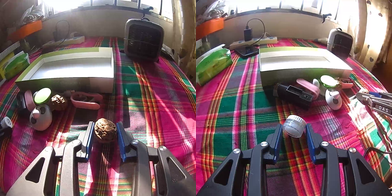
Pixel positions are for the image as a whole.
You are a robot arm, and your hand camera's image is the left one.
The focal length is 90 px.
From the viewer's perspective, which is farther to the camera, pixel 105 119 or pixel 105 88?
pixel 105 88

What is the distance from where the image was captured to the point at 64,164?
5.2cm

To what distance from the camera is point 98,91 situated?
160mm

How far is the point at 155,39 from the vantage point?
0.183 m

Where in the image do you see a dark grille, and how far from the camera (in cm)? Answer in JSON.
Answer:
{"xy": [144, 40], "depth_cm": 20.1}

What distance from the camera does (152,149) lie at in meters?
0.064

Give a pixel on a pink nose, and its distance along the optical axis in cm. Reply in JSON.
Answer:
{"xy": [36, 114], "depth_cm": 11.7}

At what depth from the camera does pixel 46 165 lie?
0.156 feet

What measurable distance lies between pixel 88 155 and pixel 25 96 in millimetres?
165

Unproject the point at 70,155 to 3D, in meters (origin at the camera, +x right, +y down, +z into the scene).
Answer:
(-0.023, 0.045, 0.062)

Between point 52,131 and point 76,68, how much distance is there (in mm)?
164

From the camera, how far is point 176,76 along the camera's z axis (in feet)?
0.682

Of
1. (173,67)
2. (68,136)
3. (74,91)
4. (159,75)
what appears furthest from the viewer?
(173,67)

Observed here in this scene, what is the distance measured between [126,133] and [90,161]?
0.189ft

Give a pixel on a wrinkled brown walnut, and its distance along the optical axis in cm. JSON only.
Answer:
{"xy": [105, 132], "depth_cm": 9.8}

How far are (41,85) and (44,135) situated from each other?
10.3 centimetres

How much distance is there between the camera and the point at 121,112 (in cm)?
13.9

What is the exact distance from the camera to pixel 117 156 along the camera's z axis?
9.7cm

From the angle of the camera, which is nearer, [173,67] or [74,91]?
[74,91]

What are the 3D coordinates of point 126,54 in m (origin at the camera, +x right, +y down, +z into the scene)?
(0.088, -0.140, 0.260)

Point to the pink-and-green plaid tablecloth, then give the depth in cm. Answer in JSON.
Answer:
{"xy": [157, 93], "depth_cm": 16.2}
